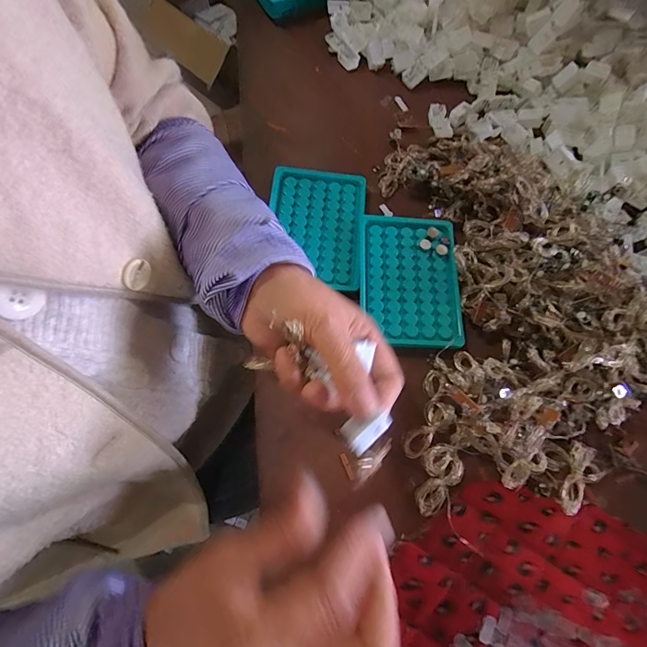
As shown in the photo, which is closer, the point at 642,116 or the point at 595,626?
the point at 595,626

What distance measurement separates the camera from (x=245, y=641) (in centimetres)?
16.0

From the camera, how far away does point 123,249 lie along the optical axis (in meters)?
0.24

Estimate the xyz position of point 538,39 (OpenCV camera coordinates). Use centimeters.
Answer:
(25.6, -33.8, 43.6)

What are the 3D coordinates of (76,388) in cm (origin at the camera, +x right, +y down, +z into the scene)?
(-14.6, 3.9, 21.7)

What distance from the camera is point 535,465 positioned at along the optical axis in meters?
0.28

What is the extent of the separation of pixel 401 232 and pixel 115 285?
0.26 meters

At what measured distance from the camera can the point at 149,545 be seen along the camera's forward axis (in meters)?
0.39

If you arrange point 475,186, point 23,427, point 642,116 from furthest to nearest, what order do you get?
point 642,116 > point 475,186 > point 23,427

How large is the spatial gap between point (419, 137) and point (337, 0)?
0.22 metres

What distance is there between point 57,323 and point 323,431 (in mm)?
210

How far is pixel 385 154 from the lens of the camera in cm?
42.2

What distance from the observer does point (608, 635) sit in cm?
27.6

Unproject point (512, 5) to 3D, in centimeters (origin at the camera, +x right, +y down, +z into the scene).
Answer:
(23.1, -38.8, 44.7)

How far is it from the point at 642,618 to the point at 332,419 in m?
0.28

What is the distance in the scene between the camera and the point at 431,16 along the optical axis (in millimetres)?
458

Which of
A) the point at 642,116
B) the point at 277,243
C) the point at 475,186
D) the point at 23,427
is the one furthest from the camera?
the point at 642,116

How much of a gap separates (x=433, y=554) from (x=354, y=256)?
0.867ft

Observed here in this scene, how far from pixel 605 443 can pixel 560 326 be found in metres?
0.11

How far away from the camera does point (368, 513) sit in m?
0.20

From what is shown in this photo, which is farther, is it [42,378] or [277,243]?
[277,243]

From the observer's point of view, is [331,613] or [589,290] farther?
[589,290]

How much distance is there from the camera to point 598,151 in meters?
0.41
